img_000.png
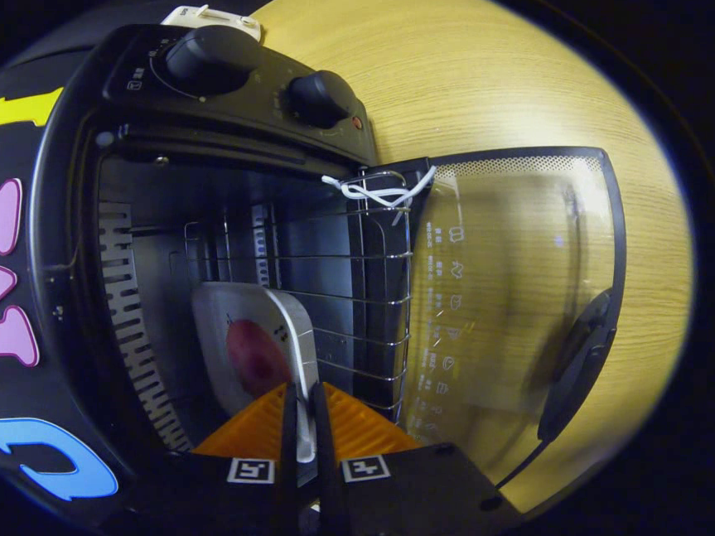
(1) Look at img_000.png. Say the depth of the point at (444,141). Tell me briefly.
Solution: Its depth is about 16.1 cm.
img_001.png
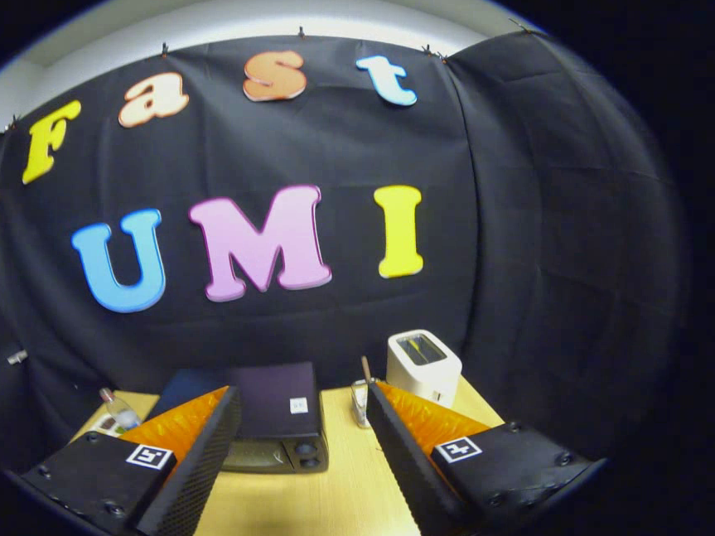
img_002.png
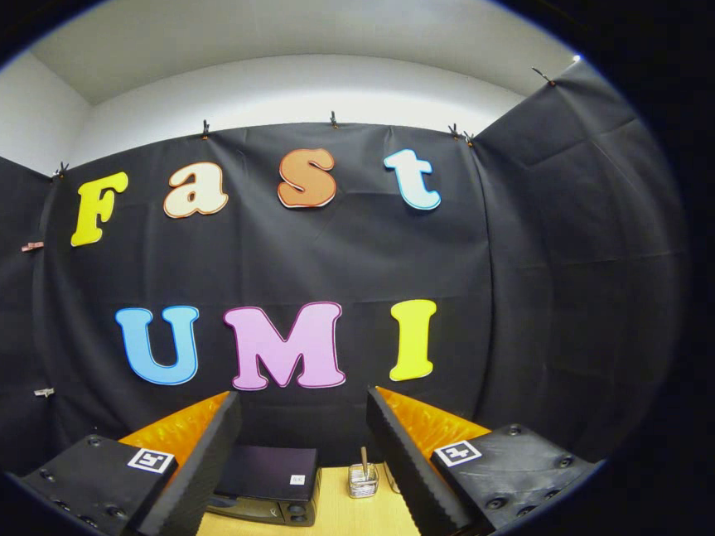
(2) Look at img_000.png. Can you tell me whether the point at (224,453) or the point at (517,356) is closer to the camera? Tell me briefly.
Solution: The point at (224,453) sits closer.
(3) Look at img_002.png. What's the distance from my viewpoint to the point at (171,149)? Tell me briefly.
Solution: The depth is 82.8 cm.
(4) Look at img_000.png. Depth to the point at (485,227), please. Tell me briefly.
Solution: Maybe 15.4 cm.
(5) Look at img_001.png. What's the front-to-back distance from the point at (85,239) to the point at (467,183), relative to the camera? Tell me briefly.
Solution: 36.6 cm more distance.
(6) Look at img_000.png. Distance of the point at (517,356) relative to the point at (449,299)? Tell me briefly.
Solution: Estimated: 6.8 cm.
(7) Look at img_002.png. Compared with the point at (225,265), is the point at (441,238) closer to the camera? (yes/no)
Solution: No.
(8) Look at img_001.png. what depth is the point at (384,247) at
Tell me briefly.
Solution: Roughly 81.9 cm.
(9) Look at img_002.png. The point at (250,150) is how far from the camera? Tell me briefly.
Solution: That's 88.6 cm.
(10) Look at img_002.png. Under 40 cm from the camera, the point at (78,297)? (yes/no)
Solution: No.
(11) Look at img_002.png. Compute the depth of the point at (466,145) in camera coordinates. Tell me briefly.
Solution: Roughly 111.5 cm from the viewpoint.
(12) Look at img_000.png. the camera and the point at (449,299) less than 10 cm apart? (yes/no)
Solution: No.
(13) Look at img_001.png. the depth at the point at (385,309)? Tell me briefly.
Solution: It's roughly 85.4 cm from the lens.
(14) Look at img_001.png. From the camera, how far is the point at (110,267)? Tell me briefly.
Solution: Its depth is about 56.6 cm.
